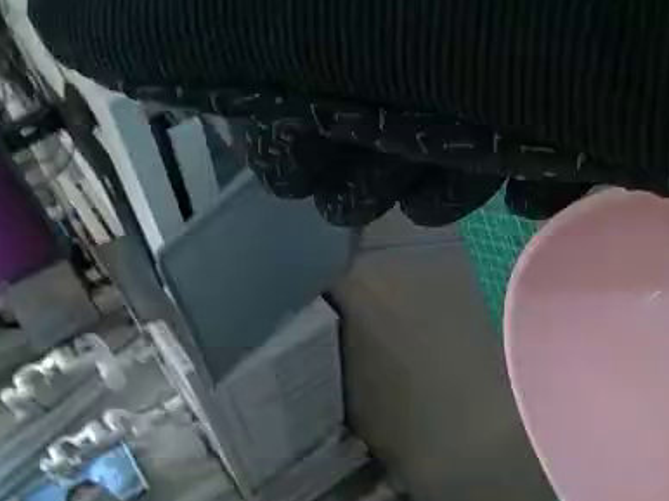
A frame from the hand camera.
the point at [662, 340] camera depth = 20.2 centimeters.
the point at [605, 437] observed depth = 21.4 centimeters.
the point at [552, 422] observed depth = 21.2 centimeters.
the point at [623, 340] observed depth = 20.3 centimeters.
